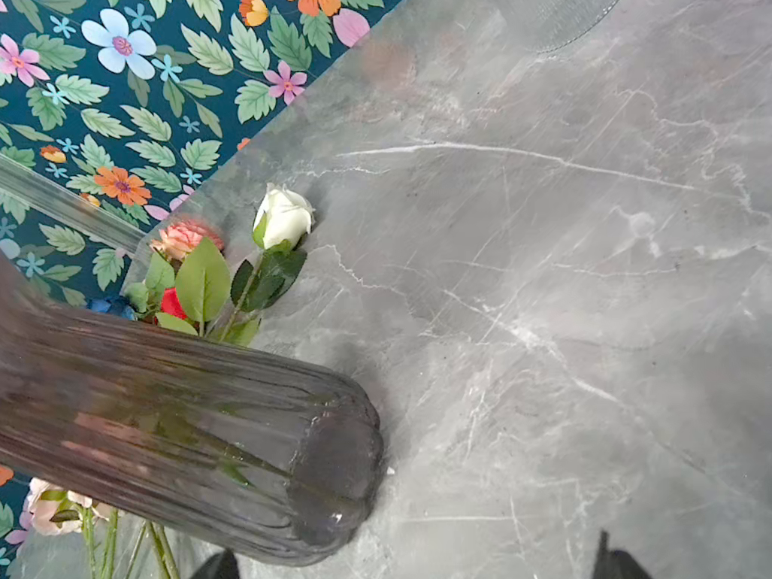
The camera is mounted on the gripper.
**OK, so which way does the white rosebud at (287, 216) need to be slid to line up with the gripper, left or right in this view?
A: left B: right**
B

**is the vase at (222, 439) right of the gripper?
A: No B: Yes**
A

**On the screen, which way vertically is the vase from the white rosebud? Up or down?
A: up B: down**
B

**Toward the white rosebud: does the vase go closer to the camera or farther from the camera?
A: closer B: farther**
B

